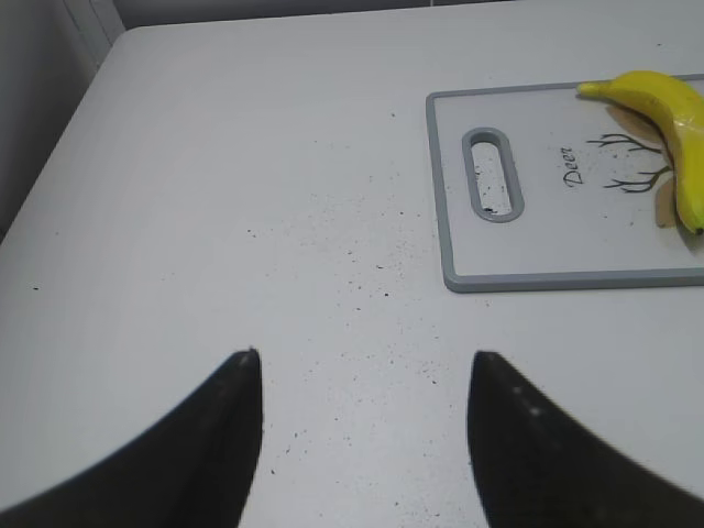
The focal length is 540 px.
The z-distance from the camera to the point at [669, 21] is 569 millimeters.
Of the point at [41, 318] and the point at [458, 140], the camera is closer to the point at [41, 318].
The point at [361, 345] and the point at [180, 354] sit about 125 millimeters from each other.
